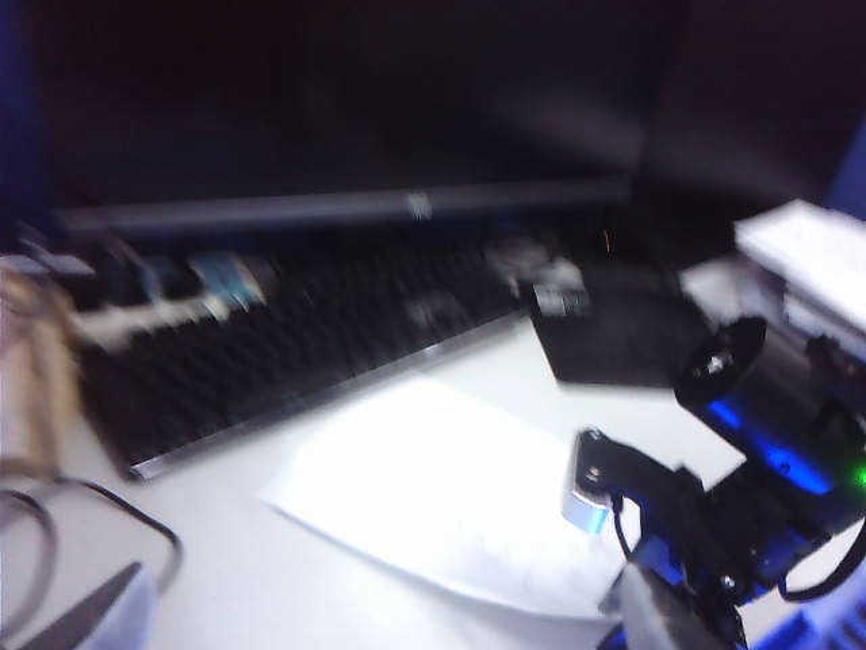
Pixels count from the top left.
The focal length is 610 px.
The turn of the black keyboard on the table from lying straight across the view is 40 deg.
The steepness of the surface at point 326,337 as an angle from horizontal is 5 deg.
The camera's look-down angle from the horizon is 35 deg.
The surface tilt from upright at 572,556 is 89 deg.
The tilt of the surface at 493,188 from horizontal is 86 deg.
